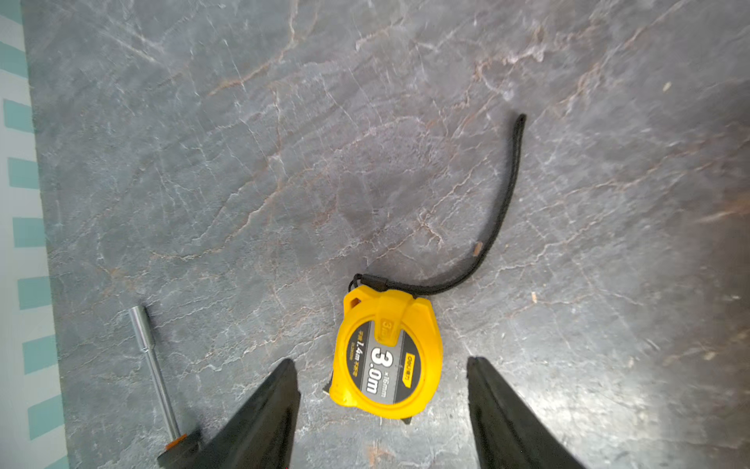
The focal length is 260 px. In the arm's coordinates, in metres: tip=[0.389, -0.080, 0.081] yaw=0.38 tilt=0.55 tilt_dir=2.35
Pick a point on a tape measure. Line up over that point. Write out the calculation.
Tape measure: pixel (389, 342)
Going straight down, the gripper lands at: (396, 336)
Offset right in the picture ≈ -0.004 m
Offset up in the picture ≈ -0.004 m
Picture right, in the arm's axes = (cos(yaw), sin(yaw)) = (cos(0.38), sin(0.38)) = (0.929, 0.371)
Picture up, in the arm's axes = (-sin(yaw), cos(yaw)) = (-0.371, 0.929)
Move = offset right × picture right + offset up × picture up = -0.004 × (0.929, 0.371) + (-0.004) × (-0.371, 0.929) = (-0.002, -0.005) m
New position = tip + move = (0.389, -0.080) + (-0.002, -0.005) = (0.387, -0.085) m
Length of the move = √((-0.002)² + (-0.005)²) = 0.005 m
Lined up already (within 0.02 m)? 0.005 < 0.02, so yes
